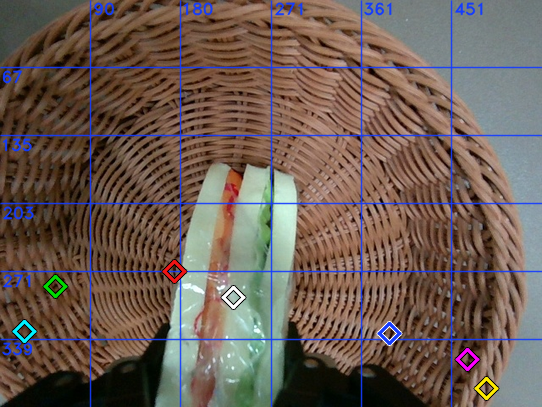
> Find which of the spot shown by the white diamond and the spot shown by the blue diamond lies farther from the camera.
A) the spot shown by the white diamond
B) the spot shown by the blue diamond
B)
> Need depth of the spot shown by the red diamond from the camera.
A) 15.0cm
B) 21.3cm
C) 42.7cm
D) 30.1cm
B)
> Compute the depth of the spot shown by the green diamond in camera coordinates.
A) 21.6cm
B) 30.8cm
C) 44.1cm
A)
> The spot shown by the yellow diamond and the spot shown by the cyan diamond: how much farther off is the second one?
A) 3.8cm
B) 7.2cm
A)
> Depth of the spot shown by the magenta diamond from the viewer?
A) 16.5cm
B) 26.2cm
A)
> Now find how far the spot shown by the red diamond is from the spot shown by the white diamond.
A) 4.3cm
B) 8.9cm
B)
